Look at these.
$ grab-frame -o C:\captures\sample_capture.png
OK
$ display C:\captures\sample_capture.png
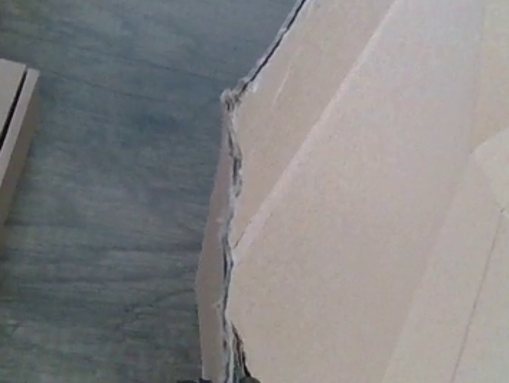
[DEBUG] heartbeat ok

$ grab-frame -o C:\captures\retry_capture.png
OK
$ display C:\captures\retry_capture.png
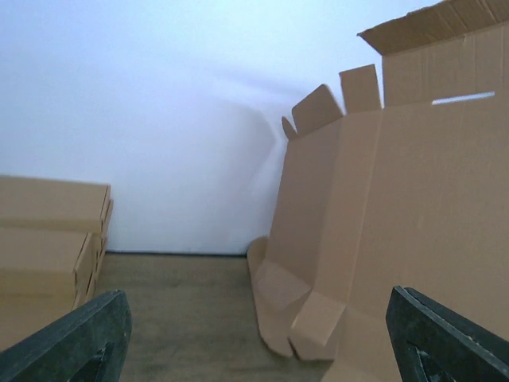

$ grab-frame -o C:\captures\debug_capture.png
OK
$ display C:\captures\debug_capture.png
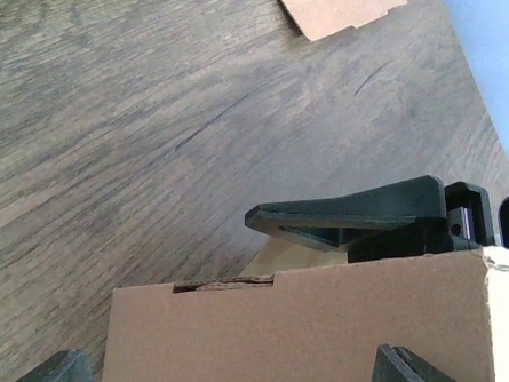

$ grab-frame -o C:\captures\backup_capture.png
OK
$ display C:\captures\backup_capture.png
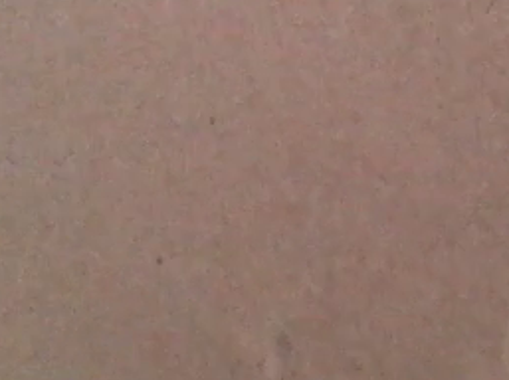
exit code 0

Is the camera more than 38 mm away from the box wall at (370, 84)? Yes
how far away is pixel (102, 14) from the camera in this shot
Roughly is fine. 86 mm
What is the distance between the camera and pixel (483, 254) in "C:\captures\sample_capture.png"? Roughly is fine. 397 mm
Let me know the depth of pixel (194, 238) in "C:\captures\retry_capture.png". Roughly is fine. 794 mm
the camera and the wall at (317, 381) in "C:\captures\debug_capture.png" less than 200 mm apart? Yes
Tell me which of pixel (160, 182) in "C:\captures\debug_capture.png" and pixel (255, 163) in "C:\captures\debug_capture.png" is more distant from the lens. Pixel (255, 163) in "C:\captures\debug_capture.png"
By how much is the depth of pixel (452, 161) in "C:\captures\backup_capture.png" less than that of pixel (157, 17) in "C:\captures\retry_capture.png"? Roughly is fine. 456 mm
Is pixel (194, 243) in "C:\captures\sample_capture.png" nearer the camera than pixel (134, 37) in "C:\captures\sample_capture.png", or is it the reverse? Pixel (194, 243) in "C:\captures\sample_capture.png"
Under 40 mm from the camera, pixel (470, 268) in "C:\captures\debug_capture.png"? No
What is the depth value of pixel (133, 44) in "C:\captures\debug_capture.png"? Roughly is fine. 255 mm
